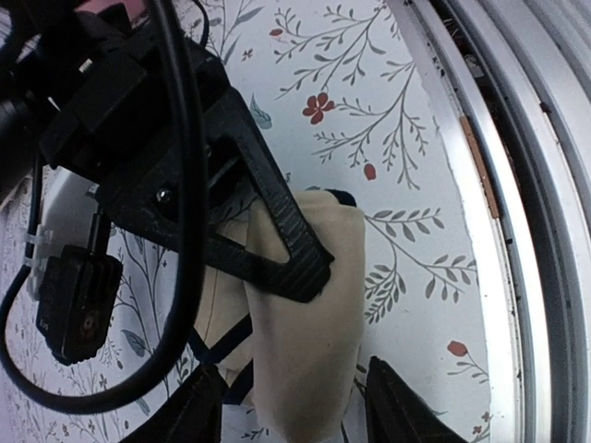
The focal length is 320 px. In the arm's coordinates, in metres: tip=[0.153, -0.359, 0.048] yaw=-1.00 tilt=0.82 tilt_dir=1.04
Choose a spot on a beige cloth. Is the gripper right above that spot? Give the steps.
Beige cloth: pixel (302, 345)
Spot straight below the gripper: (305, 370)
Offset right in the picture ≈ -0.001 m
Offset up in the picture ≈ 0.009 m
Picture right, in the arm's axes = (cos(yaw), sin(yaw)) = (cos(-1.00), sin(-1.00)) = (0.540, -0.841)
Picture up, in the arm's axes = (-sin(yaw), cos(yaw)) = (0.841, 0.540)
Move = offset right · picture right + offset up · picture up = -0.001 · (0.540, -0.841) + 0.009 · (0.841, 0.540) = (0.007, 0.006) m
New position = tip + move = (0.153, -0.359) + (0.007, 0.006) = (0.160, -0.353) m
Distance to move = √(0.007² + 0.006²) = 0.009 m
Lined up (within 0.02 m)? 0.009 < 0.02, so yes
